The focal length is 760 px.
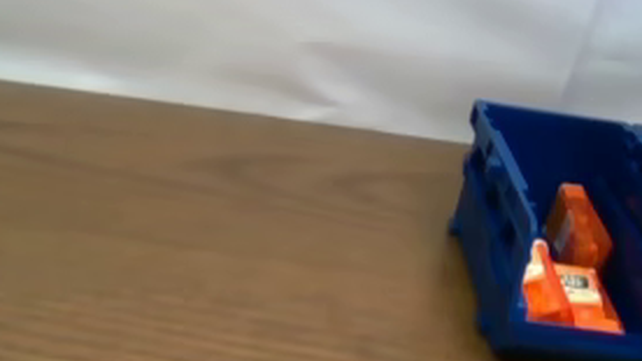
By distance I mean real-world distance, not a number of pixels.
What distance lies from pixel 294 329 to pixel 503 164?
5.58 inches

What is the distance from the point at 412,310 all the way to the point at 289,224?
0.336 ft

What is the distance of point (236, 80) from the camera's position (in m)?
0.605

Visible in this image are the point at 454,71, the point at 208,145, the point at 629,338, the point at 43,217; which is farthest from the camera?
the point at 454,71

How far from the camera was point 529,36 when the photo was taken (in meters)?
0.590

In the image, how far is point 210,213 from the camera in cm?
47.3

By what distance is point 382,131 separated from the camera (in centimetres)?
62.5

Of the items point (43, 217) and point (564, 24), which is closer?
point (43, 217)

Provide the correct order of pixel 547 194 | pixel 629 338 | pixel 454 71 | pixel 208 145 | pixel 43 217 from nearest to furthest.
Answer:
pixel 629 338 → pixel 43 217 → pixel 547 194 → pixel 208 145 → pixel 454 71

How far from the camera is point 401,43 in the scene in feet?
1.944

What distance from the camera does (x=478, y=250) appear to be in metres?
0.436

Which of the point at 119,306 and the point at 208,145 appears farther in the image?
the point at 208,145

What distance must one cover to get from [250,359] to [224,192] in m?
0.164

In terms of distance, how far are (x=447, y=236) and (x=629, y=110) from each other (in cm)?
21.9

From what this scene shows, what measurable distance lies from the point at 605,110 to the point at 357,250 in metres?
0.271

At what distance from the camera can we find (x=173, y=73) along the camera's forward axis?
1.974 feet

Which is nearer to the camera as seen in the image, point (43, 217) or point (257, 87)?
point (43, 217)

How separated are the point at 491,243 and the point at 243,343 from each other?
0.143 metres

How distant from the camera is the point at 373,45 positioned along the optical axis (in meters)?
0.593

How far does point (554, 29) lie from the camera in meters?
0.587

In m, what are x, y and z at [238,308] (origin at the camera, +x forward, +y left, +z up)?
(0.392, 0.044, -0.068)

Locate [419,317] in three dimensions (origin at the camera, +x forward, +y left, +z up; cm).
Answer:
(41.3, -5.3, -7.5)

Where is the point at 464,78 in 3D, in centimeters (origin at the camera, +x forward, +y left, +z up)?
(60.4, -10.8, 7.7)
